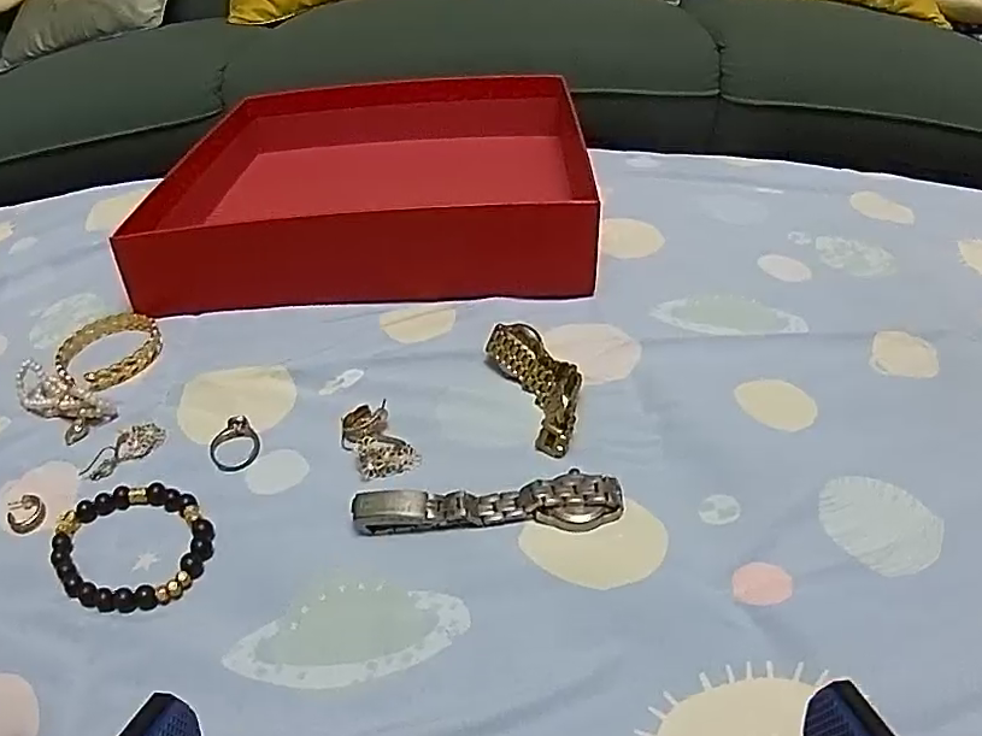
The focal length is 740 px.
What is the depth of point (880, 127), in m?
0.876
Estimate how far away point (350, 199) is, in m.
0.442
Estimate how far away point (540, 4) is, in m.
0.959
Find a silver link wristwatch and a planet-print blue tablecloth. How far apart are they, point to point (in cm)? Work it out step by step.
Silver link wristwatch: pixel (491, 507), depth ≈ 25.0 cm
Planet-print blue tablecloth: pixel (858, 441), depth ≈ 26.9 cm
Gap across the image ≈ 14.7 cm
Depth gap = 26.9 − 25.0 = 1.9 cm
Straight-line distance = √(gap across the image² + depth gap²) = √(14.7² + 1.9²) = 14.8 cm
